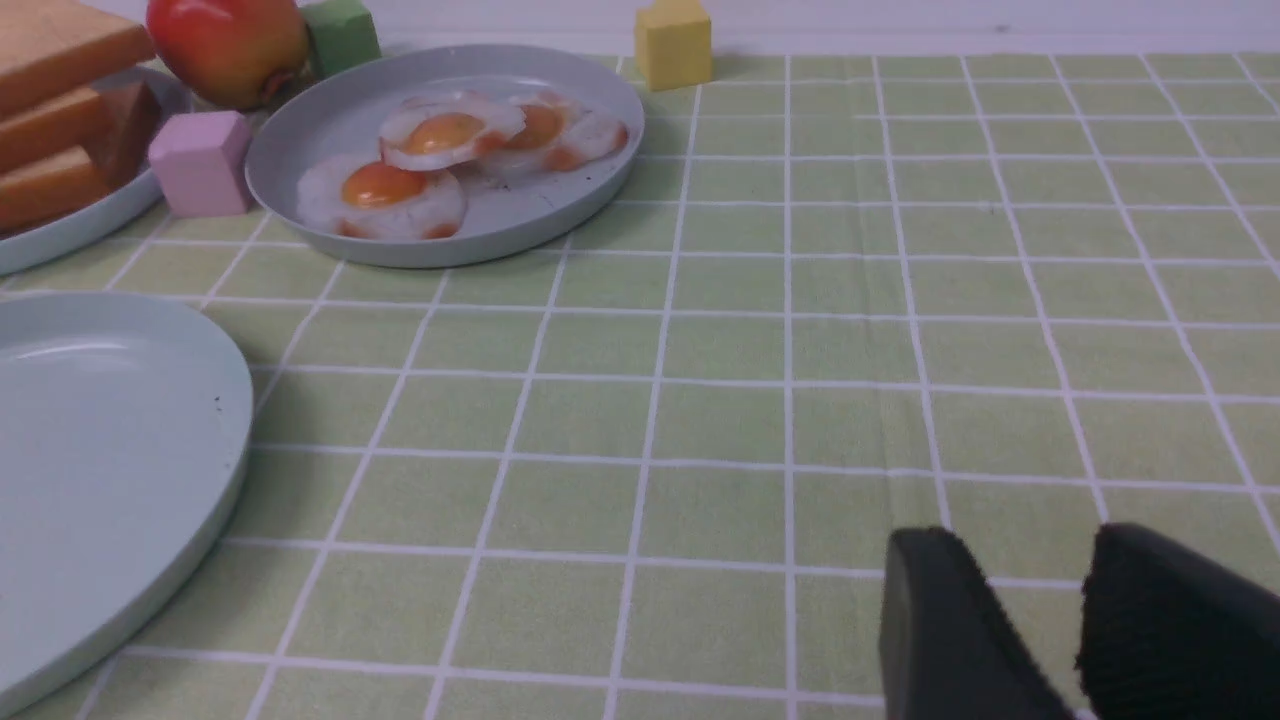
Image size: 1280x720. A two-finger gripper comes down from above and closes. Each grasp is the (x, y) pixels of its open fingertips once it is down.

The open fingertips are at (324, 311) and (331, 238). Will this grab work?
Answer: No

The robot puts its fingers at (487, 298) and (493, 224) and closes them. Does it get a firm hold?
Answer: Yes

